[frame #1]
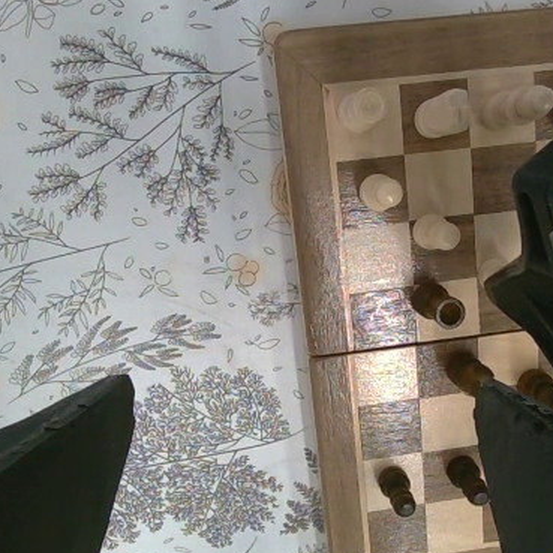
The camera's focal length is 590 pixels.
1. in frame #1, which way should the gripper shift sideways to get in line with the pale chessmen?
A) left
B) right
B
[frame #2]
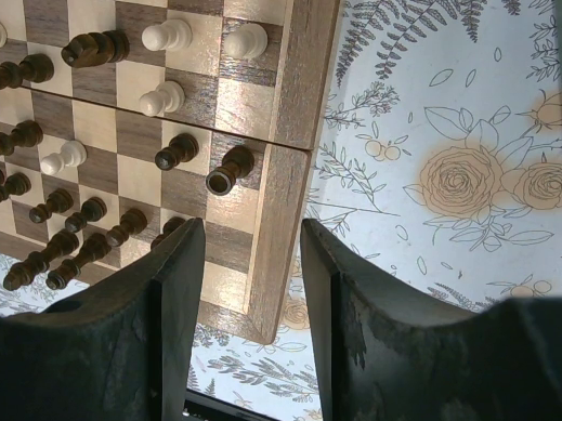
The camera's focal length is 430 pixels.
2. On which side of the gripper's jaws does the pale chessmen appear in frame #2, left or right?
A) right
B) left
B
